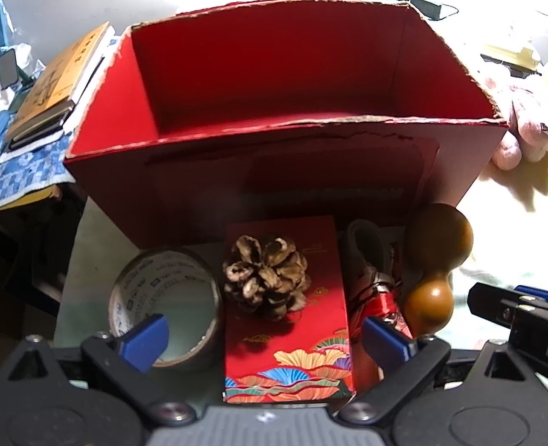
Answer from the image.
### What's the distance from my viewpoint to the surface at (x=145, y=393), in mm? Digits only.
62

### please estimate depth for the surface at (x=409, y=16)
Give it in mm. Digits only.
254

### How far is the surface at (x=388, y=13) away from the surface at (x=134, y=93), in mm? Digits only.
277

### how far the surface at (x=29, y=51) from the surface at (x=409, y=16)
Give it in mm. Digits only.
828

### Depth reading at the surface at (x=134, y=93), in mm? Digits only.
288

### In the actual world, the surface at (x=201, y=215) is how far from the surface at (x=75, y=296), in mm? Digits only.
170

